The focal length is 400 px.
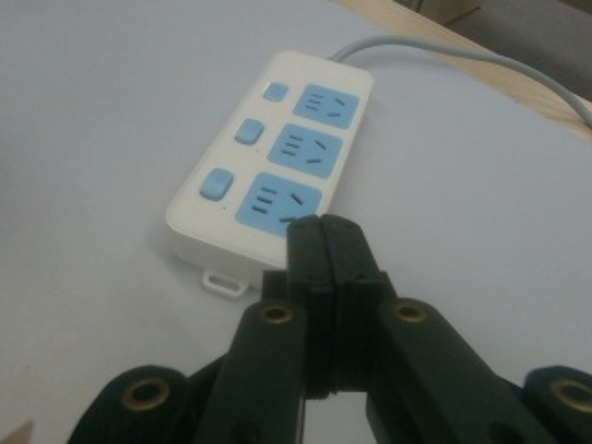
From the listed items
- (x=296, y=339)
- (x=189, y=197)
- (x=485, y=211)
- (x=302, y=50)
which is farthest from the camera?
(x=302, y=50)

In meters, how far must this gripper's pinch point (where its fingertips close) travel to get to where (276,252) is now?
0.069

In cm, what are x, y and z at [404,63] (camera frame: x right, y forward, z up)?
(9.0, 33.8, 13.2)

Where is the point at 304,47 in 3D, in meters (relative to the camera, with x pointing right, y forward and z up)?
(0.007, 0.337, 0.147)

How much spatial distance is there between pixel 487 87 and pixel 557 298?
7.46 inches

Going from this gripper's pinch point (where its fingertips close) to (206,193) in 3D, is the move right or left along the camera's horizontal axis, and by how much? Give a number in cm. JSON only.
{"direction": "left", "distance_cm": 4.9}

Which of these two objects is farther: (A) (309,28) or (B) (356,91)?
(A) (309,28)

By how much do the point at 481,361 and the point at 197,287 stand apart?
157mm

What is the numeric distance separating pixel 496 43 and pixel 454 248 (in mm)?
1956

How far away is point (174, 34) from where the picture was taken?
0.327m

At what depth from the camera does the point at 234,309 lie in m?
0.193

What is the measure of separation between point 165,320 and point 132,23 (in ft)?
0.884

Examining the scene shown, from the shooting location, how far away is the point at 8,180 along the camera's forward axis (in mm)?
222

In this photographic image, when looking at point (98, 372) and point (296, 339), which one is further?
point (98, 372)

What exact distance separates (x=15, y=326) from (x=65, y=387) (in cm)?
3.9

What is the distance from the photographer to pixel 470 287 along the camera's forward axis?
0.215 metres

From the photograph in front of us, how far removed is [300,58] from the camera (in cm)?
27.5

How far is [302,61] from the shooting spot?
272 mm

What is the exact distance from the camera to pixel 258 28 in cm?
34.6

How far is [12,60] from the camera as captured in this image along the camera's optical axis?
285mm

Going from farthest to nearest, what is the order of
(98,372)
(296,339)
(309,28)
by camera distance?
1. (309,28)
2. (98,372)
3. (296,339)

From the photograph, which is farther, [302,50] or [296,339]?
[302,50]

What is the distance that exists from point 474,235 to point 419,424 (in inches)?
7.95

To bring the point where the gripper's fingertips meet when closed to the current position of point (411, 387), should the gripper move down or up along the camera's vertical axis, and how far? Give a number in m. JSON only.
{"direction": "down", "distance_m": 0.018}

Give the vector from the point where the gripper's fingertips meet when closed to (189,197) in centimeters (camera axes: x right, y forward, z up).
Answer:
(-5.7, 8.0, 1.9)

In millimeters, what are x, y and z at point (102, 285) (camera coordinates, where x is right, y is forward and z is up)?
(-94, 192, -31)

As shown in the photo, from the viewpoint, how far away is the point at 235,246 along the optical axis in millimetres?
179
